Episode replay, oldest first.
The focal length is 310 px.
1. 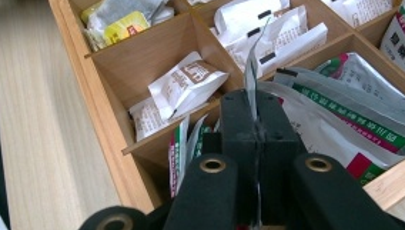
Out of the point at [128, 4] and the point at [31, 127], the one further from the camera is the point at [31, 127].
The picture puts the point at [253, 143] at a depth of 0.080 meters.
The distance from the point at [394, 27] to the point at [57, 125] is 0.247 meters.
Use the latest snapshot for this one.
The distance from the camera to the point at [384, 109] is 0.138 meters.
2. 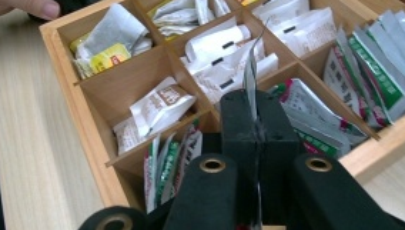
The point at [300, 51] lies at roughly 0.242 meters from the camera.
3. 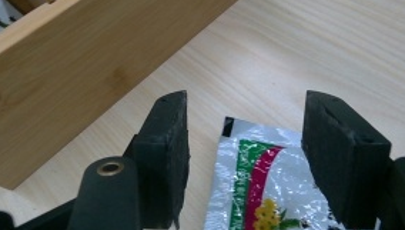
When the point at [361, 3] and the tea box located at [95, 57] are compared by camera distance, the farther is the point at [361, 3].
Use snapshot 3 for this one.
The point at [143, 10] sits 0.172 meters from the camera.
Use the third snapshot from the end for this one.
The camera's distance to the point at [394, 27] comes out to 0.170 meters.
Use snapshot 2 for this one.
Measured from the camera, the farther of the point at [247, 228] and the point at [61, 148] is the point at [61, 148].
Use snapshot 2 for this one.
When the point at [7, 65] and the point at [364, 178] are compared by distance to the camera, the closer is the point at [364, 178].
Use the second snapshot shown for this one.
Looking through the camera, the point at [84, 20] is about 0.262 meters away.
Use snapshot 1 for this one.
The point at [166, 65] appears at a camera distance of 0.221 meters.
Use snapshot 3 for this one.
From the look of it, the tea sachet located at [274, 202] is 0.153 meters from the camera.
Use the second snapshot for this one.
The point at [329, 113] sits 0.185 meters from the camera.
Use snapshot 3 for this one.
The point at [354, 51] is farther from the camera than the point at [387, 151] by 0.127 meters.
